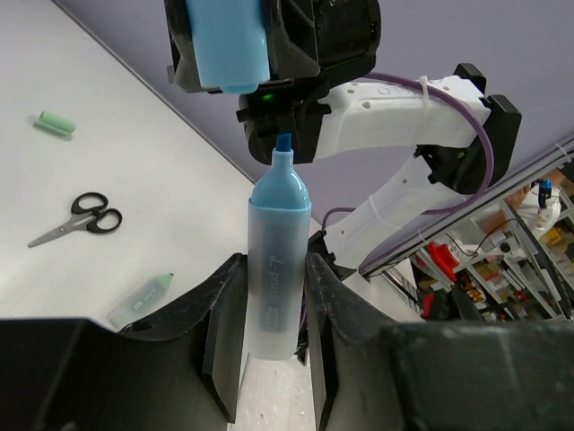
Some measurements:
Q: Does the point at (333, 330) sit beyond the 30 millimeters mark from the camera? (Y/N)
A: Y
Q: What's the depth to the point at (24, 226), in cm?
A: Its depth is about 37.3 centimeters.
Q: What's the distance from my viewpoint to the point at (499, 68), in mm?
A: The point at (499, 68) sits about 660 millimeters away.
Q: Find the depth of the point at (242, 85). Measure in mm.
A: Estimated at 118 millimeters.
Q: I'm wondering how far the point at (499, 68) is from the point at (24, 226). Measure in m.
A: About 0.797 meters apart.
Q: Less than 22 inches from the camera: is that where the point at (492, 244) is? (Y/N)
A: N
